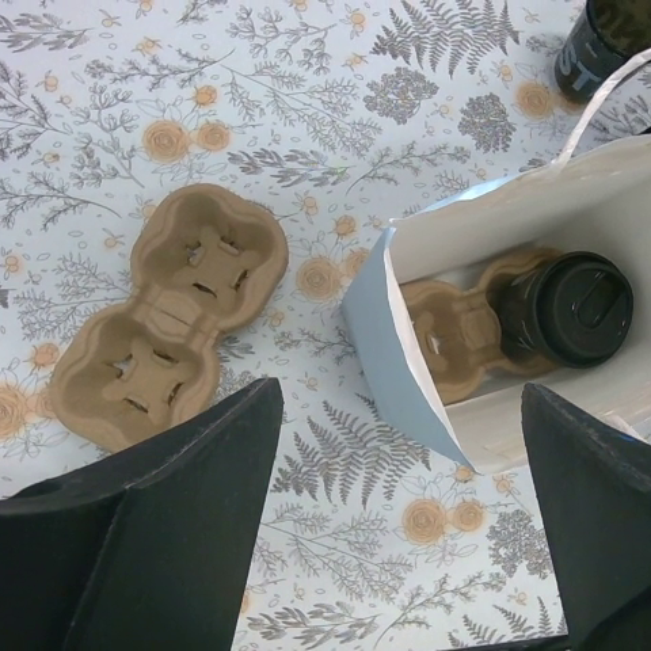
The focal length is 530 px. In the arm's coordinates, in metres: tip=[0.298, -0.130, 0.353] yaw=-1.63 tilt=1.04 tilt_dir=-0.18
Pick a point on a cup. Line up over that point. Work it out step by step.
Cup: at (564, 312)
Spot straight below the gripper: (323, 406)
Offset right in the picture ≈ 0.161 m
Offset up in the picture ≈ 0.068 m
Picture right, in the arm's axes = (cos(yaw), sin(yaw)) = (cos(-1.63), sin(-1.63)) = (-0.059, -0.998)
Picture up, in the arm's axes = (-sin(yaw), cos(yaw)) = (0.998, -0.059)
Move = offset right × picture right + offset up × picture up = 0.161 × (-0.059, -0.998) + 0.068 × (0.998, -0.059) = (0.058, -0.165) m
Target = tip + move = (0.298, -0.130) + (0.058, -0.165) = (0.356, -0.295) m
Length of the move = √(0.058² + (-0.165)²) = 0.175 m
Lined up before moving (within 0.02 m)? 0.175 ≥ 0.02, so no
